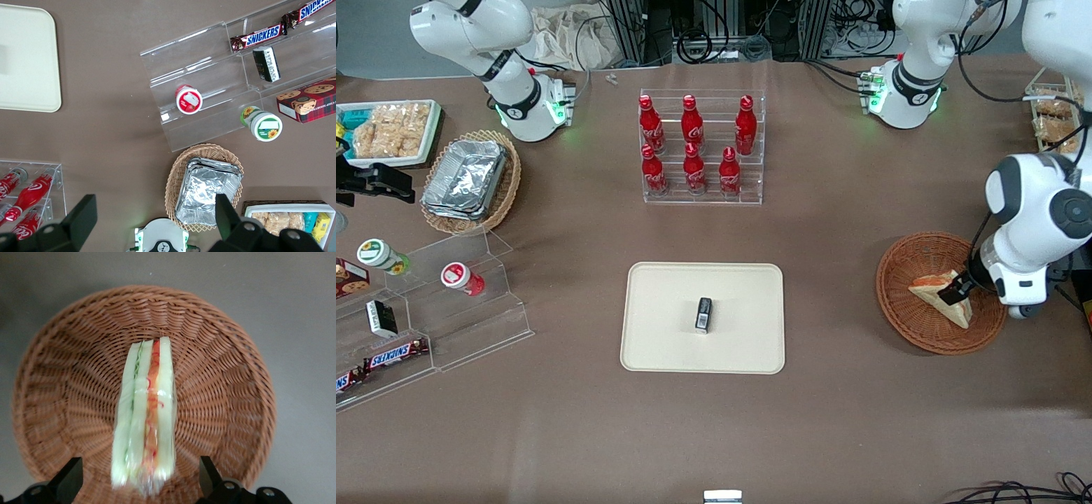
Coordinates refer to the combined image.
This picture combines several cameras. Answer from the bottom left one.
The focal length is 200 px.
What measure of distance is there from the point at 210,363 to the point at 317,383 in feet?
0.510

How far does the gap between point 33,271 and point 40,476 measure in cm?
25.1

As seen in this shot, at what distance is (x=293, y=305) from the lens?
262mm

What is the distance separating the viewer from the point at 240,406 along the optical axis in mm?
257

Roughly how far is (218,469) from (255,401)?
104 millimetres

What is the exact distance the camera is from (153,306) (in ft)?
0.725

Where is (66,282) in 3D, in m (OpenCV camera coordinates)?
(-0.132, -0.125, 0.258)

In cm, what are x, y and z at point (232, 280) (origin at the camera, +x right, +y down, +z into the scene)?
(8.0, -12.7, 25.8)

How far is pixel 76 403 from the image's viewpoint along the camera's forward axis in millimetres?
262

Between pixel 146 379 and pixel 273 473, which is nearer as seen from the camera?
pixel 146 379

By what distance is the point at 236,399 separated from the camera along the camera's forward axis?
0.258 metres

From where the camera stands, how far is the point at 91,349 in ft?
0.816

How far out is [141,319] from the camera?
23.6 cm

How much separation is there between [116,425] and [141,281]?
0.184 meters

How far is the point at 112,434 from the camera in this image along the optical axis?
0.276 m

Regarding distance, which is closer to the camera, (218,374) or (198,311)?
(198,311)

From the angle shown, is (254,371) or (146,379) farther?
(254,371)
